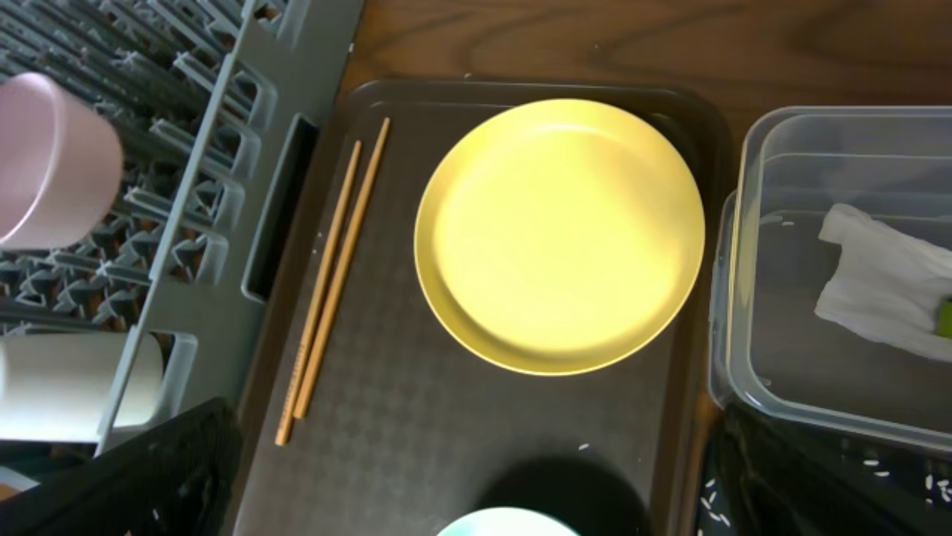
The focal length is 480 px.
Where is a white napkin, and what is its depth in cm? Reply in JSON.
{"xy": [887, 291], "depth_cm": 25.0}
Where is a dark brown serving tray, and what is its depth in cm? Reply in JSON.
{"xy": [427, 423], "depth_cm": 32.3}
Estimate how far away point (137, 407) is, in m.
0.302
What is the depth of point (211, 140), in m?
0.321
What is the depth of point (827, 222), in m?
0.265
